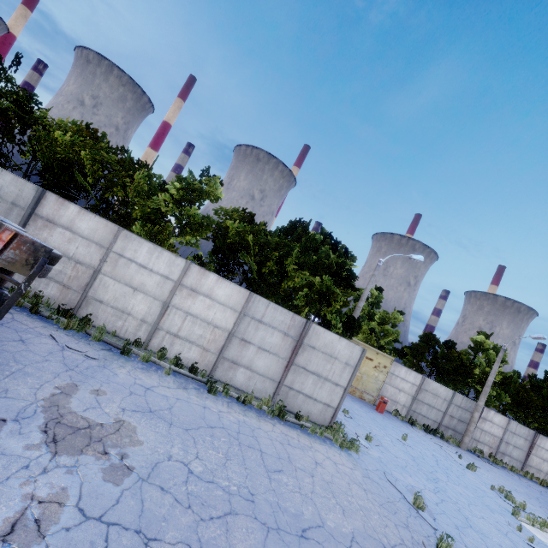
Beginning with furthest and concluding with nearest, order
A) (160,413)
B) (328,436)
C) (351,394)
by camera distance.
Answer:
1. (351,394)
2. (328,436)
3. (160,413)

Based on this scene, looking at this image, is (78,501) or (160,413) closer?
(78,501)

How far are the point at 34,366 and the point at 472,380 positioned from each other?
32.0 metres

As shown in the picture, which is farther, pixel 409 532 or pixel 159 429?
pixel 409 532

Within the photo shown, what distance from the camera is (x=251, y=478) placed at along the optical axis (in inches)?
249

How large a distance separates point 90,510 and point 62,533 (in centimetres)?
45

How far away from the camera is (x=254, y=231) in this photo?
14336 mm

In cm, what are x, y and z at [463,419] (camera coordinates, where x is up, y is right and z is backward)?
(-1184, 1547, -2234)

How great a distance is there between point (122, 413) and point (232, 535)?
11.4 feet

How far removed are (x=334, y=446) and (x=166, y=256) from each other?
957 centimetres

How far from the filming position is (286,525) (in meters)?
5.48

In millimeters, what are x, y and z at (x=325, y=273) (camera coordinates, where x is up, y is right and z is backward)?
(23, 2793, -14773)

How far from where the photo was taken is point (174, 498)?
4832 millimetres

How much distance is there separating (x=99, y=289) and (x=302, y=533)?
962 centimetres

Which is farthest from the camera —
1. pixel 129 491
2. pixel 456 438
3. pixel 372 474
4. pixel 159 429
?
pixel 456 438

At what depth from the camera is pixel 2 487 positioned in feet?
12.2

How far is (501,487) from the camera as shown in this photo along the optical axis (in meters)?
14.9

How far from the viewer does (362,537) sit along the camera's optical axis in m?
6.21

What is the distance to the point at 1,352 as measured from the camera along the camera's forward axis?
20.8 feet

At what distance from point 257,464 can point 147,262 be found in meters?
7.68

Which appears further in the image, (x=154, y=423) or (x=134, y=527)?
(x=154, y=423)

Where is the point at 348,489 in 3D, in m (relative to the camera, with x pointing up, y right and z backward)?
(-6.20, 2.16, -7.88)

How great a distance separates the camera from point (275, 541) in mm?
4984
